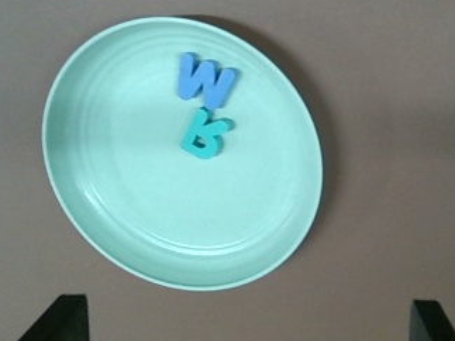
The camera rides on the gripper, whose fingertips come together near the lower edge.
up or down in the cam view to aim at the blue foam letter at (203, 78) -> up
What lateral offset separates the blue foam letter at (203, 78) from the gripper's fingertips? No need to be exact. -> 4 cm to the left
what sideways move puts the gripper in line with the mint green plate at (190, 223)? No need to be exact. -> 6 cm to the left
How far away along the pointing direction is the blue foam letter at (203, 78) from the gripper fingertips? No need to be exact. -> around 21 cm
How far is the mint green plate from where the picture was taken? No need to be exact. -> around 41 cm
